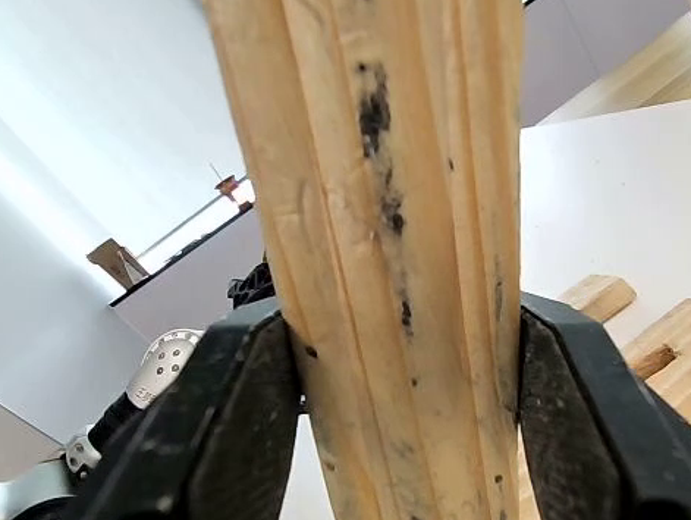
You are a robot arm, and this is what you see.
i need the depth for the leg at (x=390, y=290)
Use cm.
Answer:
Depth: 7.1 cm.
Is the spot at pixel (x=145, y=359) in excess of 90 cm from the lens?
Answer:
No
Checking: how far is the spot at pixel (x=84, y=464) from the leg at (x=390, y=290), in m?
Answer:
I'd say 0.398 m.
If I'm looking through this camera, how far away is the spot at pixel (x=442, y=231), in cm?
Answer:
Roughly 6.7 cm.
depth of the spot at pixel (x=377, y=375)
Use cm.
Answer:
It's roughly 7.6 cm from the lens.
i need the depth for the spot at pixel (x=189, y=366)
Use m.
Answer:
That's 0.069 m.
